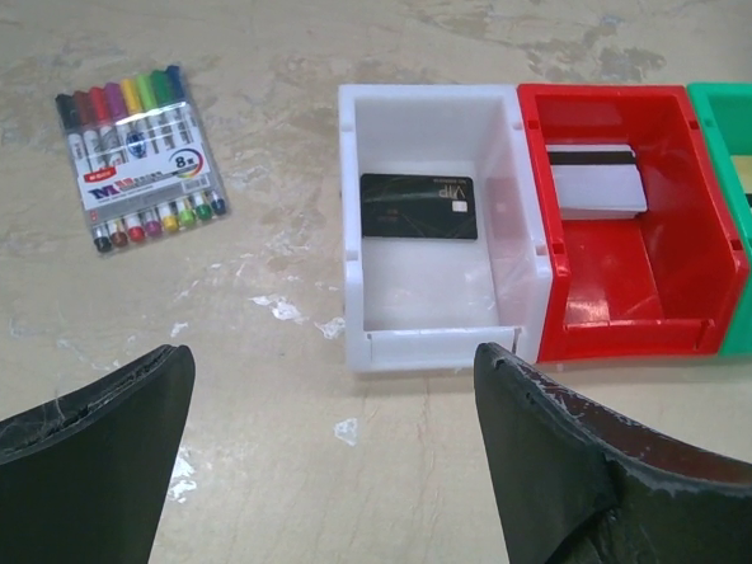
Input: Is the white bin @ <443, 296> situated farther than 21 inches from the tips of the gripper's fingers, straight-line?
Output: No.
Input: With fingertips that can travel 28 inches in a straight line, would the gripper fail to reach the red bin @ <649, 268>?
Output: No.
